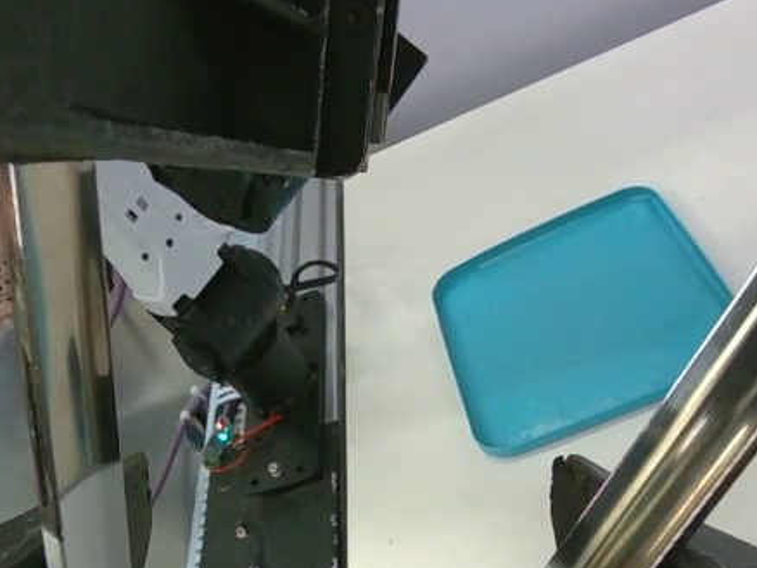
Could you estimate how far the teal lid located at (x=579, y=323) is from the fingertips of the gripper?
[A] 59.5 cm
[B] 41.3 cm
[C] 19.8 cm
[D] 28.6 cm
B

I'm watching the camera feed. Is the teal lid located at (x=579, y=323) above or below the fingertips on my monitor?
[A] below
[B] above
B

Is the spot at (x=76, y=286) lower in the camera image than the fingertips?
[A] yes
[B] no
B

